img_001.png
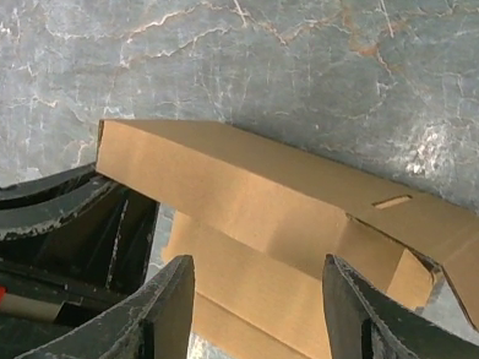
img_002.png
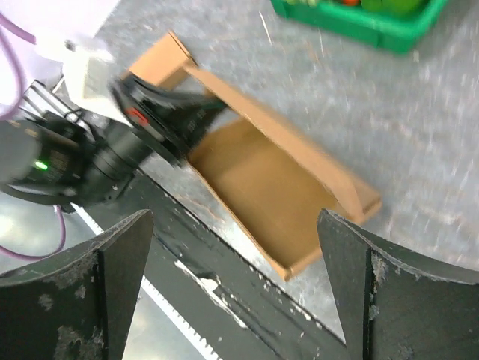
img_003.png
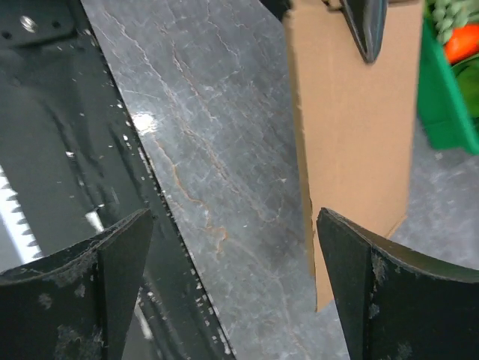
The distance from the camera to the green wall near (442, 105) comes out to 34.5 cm.
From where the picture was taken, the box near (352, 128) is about 19.1 cm away.
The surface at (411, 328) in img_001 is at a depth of 8.7 cm.
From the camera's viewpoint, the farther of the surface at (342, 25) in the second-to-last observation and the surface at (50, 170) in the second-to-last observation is the surface at (342, 25) in the second-to-last observation.
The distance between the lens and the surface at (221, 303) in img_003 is 29.7 cm.
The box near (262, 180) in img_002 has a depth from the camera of 36.8 cm.
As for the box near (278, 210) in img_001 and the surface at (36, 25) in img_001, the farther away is the surface at (36, 25) in img_001.
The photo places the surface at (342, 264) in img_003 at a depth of 11.7 cm.
